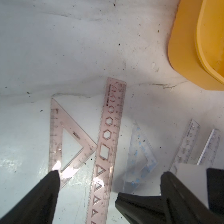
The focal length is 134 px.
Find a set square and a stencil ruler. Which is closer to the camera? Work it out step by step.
Set square: at (56, 134), depth ≈ 16.6 cm
Stencil ruler: at (110, 130), depth ≈ 19.4 cm
Comparison: 16.6 < 19.4
Closer: set square
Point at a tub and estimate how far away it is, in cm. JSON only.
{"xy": [184, 48], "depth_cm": 19.1}
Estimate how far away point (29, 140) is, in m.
0.156
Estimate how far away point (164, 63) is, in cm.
22.9
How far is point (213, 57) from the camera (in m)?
0.276
